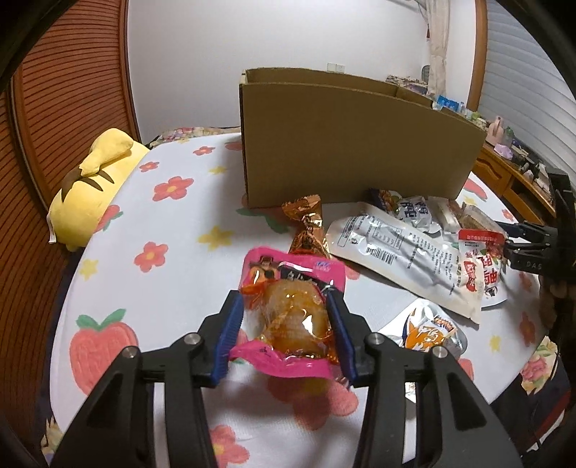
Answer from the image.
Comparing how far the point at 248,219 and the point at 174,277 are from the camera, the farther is the point at 248,219.
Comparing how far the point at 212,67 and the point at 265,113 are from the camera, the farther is the point at 212,67.
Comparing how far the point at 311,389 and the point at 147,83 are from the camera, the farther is the point at 147,83.
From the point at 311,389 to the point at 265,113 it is 191mm.
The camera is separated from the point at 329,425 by 92mm.
